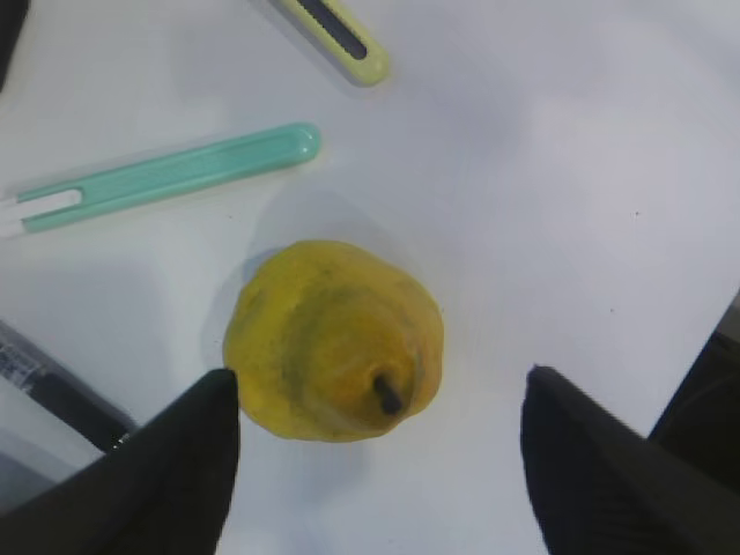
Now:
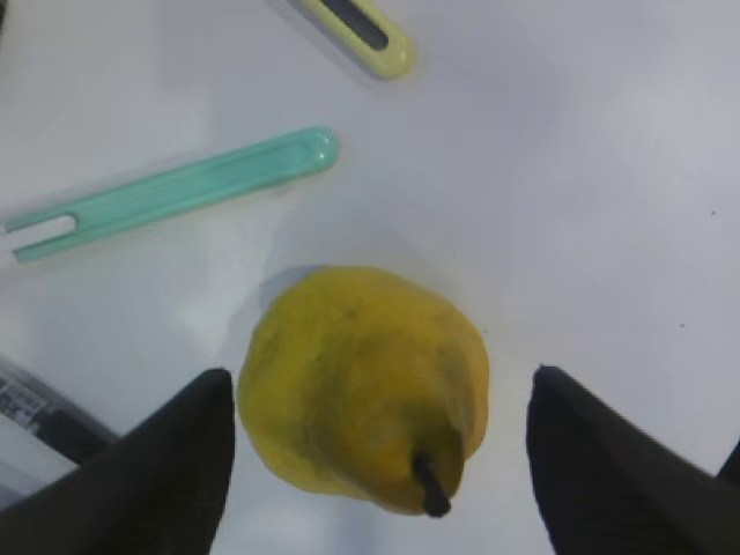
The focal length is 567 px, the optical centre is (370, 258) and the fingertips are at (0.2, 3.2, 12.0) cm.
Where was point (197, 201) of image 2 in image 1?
[192, 182]
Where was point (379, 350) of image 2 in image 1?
[349, 299]
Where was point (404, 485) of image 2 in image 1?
[365, 396]
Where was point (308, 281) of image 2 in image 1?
[289, 249]
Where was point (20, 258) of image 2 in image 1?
[27, 227]
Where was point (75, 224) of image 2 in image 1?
[81, 198]
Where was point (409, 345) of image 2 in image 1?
[375, 298]
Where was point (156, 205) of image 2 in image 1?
[156, 184]
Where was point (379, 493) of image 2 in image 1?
[344, 408]
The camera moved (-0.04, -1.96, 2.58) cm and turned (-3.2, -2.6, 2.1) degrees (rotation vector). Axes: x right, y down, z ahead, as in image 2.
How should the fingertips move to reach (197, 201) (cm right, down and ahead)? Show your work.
Match in image 1: (192, 182)
Lens distortion: small
Corrected for the turn = (192, 182) rotated by (3.2, 2.6, -2.1) degrees = (215, 157)
Parallax in y = 157 - 201 = -44 px
Pixels from centre = 157 - 258 = -101 px
Depth = (focal length * move down - pixels from centre * move ahead) / parallax = (567 * (-1.96) - (-101) * 2.58) / (-44) = (-1111.32 - (-260.58)) / (-44) = -850.74 / (-44) = 19.3 cm
Right of the camera = (x - centre x) * depth / focal length = (197 - 370) * 19.3 / 567 = -5.9 cm
Down from the camera = (y - centre y) * depth / focal length = (201 - 258) * 19.3 / 567 = -1.9 cm
Offset = (right, down, depth) - fingertips = (-5.9, -1.9, 19.3) - (0.2, 3.2, 12.0) = (-6.1, -5.1, 7.3) cm
If I closed now, would that point be between the fingertips? no
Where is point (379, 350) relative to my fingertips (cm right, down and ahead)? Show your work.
Match in image 1: (349, 299)
Lens distortion: small
Corrected for the turn = (349, 299) rotated by (3.2, 2.6, -2.1) degrees = (376, 268)
Parallax in y = 268 - 350 = -82 px
Pixels from centre = 268 - 258 = 10 px
Depth = (focal length * move down - pixels from centre * move ahead) / parallax = (567 * (-1.96) - 10 * 2.58) / (-82) = (-1111.32 - 25.8) / (-82) = -1137.12 / (-82) = 13.9 cm
Right of the camera = (x - centre x) * depth / focal length = (379 - 370) * 13.9 / 567 = 0.2 cm
Down from the camera = (y - centre y) * depth / focal length = (350 - 258) * 13.9 / 567 = 2.3 cm
Offset = (right, down, depth) - fingertips = (0.2, 2.3, 13.9) - (0.2, 3.2, 12.0) = (0.0, -0.9, 1.9) cm
If I closed now, would that point be between the fingertips? no
